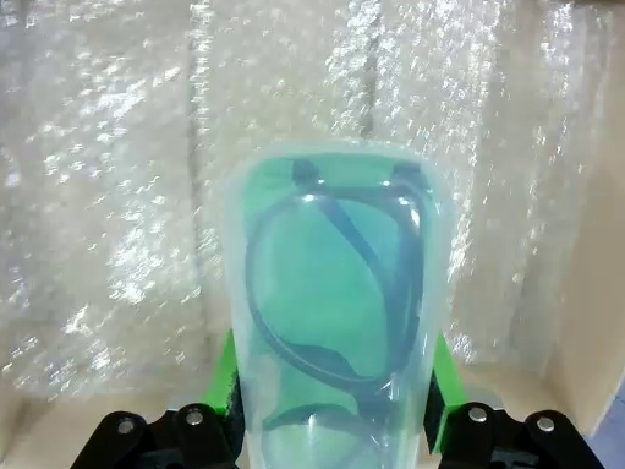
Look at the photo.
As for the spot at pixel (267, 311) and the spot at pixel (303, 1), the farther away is the spot at pixel (303, 1).
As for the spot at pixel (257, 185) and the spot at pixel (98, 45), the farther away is the spot at pixel (98, 45).
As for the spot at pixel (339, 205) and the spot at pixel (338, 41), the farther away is the spot at pixel (338, 41).
